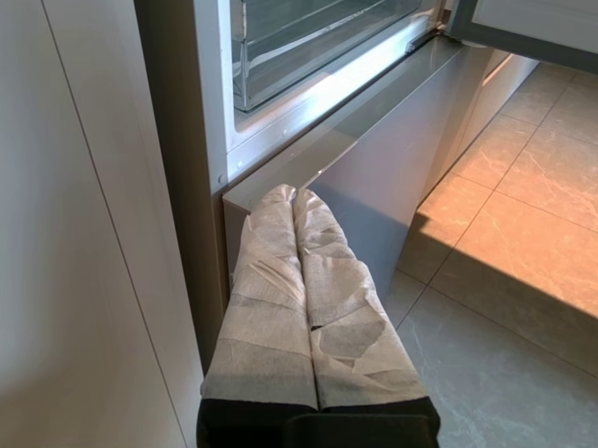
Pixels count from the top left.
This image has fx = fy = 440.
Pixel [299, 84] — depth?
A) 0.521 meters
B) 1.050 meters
A
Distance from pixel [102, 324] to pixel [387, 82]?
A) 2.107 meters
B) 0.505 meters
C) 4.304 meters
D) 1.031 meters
B
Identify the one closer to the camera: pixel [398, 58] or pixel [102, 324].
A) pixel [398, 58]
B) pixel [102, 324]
B
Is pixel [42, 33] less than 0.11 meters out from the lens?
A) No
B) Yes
A
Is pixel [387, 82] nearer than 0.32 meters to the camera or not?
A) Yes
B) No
B
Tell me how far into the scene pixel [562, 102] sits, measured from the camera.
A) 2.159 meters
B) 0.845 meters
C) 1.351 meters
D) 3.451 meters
A
